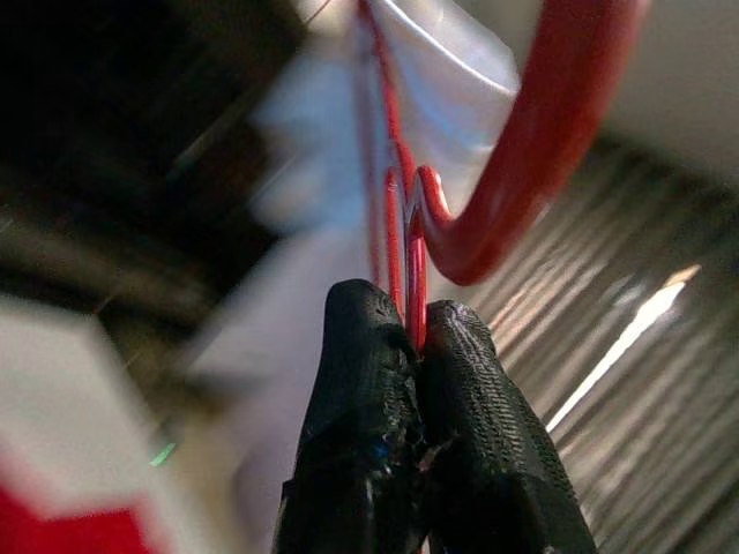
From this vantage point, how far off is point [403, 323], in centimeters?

8.1 centimeters.

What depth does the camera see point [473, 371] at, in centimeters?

6.7 centimeters.

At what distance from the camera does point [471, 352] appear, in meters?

0.071 meters.

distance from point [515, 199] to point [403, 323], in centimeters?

2.8 centimeters.

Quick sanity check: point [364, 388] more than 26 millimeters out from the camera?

Yes.

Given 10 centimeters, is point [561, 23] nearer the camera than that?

Yes.

